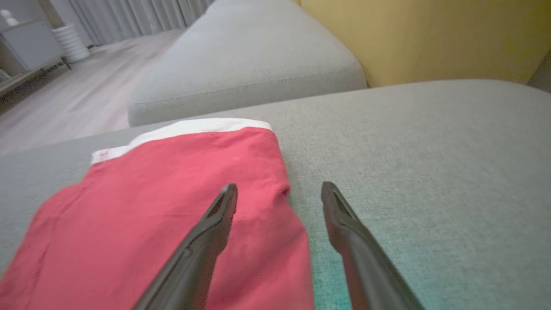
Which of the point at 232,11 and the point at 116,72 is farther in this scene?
the point at 116,72

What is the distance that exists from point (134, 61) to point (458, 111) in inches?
98.07

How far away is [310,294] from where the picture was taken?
10.4 centimetres

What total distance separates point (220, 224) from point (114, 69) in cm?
251.2

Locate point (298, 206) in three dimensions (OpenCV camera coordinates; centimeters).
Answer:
(1.6, 2.5, 15.2)

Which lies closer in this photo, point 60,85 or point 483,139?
point 483,139

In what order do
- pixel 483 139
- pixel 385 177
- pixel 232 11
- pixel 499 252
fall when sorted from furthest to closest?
pixel 232 11 > pixel 483 139 > pixel 385 177 > pixel 499 252

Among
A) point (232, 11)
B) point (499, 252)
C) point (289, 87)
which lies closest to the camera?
point (499, 252)

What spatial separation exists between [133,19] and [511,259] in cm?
392.1

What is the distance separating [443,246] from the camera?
0.123 meters

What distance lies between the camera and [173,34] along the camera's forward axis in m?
2.620

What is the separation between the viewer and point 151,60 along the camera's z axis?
6.199ft

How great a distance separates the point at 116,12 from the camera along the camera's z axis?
8.715ft

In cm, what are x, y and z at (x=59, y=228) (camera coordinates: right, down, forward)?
(-13.2, 3.5, 12.4)

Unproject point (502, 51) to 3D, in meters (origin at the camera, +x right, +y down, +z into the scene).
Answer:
(0.409, -0.217, 0.358)

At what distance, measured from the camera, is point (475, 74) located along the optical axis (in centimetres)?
38.4

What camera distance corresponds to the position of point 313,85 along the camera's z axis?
0.451 m

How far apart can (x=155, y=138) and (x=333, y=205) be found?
14.3 centimetres

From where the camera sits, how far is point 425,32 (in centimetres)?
35.5

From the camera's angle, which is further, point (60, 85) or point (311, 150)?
point (60, 85)

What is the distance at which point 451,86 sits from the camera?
0.278m

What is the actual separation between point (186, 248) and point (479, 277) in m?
0.149

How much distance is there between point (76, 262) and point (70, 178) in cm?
15.2
